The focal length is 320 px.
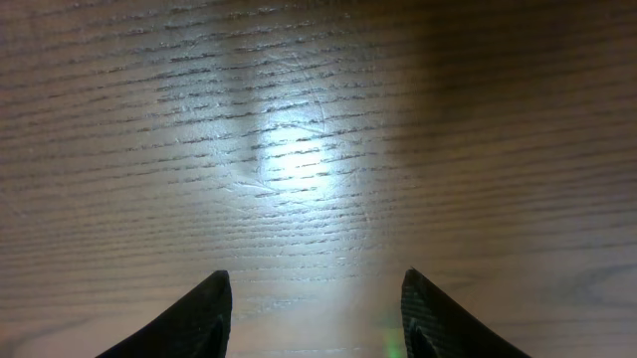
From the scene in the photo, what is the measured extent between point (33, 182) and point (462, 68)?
144 millimetres

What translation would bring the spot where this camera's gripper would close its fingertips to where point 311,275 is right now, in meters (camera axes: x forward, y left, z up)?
(0.056, 0.002, -0.011)

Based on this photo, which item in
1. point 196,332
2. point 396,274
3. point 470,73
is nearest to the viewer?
point 196,332

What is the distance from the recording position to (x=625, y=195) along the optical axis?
12.4cm

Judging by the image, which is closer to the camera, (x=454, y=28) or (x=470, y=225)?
(x=454, y=28)

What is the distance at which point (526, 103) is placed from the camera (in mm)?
98

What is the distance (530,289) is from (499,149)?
10.1cm

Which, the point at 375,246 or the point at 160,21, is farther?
the point at 375,246

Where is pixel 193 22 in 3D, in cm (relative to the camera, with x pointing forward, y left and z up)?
(8.0, 3.0, 3.9)

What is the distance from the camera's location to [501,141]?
10.6cm

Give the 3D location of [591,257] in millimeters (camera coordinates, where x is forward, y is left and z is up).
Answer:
(148, -128, -37)

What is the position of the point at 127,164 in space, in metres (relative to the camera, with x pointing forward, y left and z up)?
(0.107, 0.062, 0.004)

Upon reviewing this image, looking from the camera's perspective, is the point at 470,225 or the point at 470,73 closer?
the point at 470,73

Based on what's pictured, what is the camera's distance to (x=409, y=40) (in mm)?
85

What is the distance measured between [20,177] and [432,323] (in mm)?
136

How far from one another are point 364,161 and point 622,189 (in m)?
0.102

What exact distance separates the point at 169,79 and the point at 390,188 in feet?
0.262

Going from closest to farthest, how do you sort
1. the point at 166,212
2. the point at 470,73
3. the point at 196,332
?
the point at 196,332
the point at 470,73
the point at 166,212

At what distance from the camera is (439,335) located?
0.220 ft

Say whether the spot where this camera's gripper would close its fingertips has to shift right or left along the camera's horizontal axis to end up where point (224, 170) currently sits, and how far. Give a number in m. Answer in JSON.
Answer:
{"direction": "left", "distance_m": 0.031}

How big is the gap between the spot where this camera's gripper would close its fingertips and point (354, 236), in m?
0.043

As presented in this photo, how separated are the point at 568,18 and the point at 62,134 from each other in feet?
0.483

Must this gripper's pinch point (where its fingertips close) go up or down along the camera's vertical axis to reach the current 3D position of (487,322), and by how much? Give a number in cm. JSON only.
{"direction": "down", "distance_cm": 4.9}

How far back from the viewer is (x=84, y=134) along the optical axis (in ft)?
0.326

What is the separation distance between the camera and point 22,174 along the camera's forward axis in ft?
0.355

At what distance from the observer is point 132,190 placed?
0.374ft

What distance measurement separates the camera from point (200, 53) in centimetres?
8.5
